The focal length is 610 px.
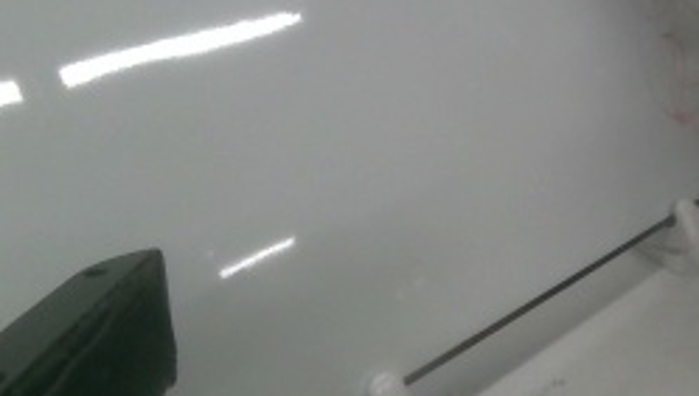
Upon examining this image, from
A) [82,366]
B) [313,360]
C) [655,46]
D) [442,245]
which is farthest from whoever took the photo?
[655,46]

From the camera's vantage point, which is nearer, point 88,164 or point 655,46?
point 88,164

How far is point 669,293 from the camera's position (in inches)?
10.50

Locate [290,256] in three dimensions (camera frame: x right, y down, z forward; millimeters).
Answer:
(-17, 18, 181)

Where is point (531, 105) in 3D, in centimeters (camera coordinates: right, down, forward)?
(7.0, -3.5, 23.3)

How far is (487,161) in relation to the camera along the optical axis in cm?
21.9

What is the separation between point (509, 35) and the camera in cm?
23.2

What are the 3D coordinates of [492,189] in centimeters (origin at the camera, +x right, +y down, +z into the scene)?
(5.2, -0.3, 21.9)

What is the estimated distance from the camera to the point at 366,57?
0.20m

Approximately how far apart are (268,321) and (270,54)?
79mm

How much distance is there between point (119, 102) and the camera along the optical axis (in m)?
0.17

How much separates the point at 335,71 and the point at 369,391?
101 millimetres

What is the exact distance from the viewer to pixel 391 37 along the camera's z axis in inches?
8.15

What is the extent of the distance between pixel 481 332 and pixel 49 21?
0.16 m

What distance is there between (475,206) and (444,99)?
1.53 inches

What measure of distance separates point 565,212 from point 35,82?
18.3cm

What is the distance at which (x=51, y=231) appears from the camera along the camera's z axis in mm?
154

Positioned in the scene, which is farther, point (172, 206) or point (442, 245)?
point (442, 245)

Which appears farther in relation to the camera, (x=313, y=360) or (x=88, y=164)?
(x=313, y=360)

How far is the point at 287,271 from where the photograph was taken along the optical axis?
180mm

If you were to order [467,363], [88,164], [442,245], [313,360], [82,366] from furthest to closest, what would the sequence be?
1. [467,363]
2. [442,245]
3. [313,360]
4. [88,164]
5. [82,366]

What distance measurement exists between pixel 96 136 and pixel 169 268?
3.9 cm

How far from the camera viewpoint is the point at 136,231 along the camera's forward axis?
0.16 m
